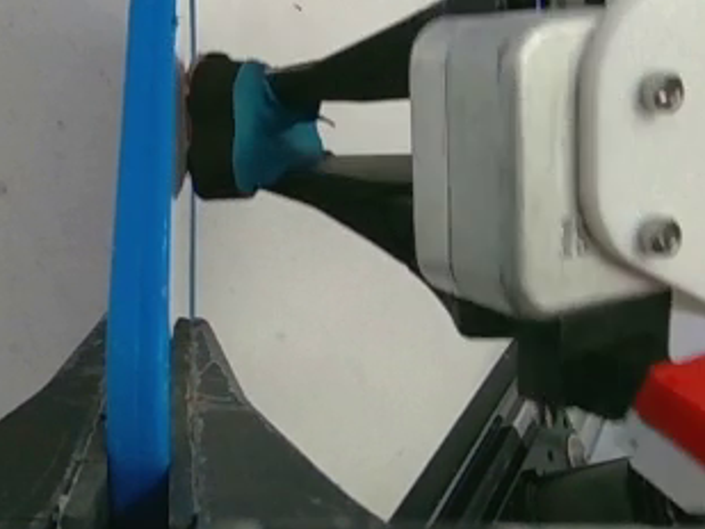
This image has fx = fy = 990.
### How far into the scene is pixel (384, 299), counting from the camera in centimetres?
50.1

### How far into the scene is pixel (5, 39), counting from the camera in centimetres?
33.3

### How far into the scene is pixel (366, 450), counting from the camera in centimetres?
44.3

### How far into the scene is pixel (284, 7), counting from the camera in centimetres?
51.5

